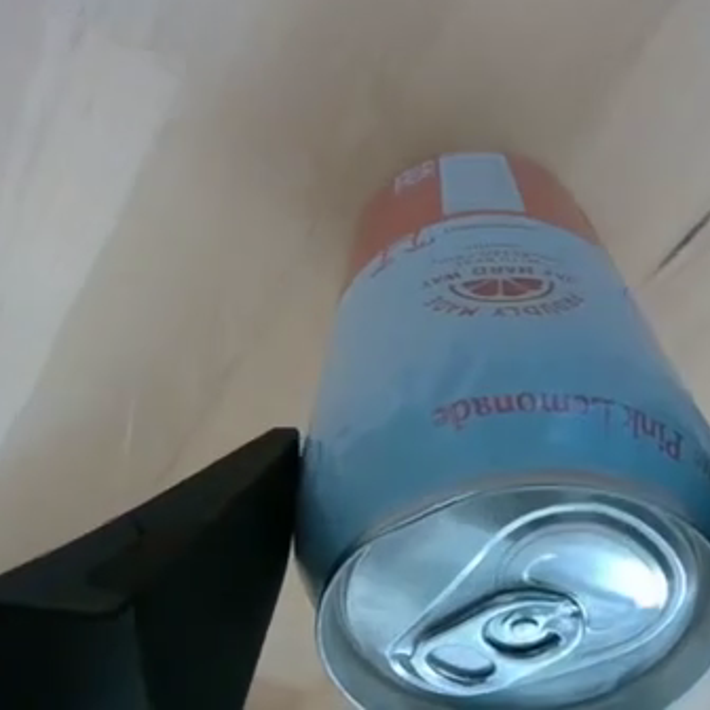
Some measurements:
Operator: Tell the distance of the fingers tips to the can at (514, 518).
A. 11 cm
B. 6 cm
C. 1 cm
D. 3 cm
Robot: D
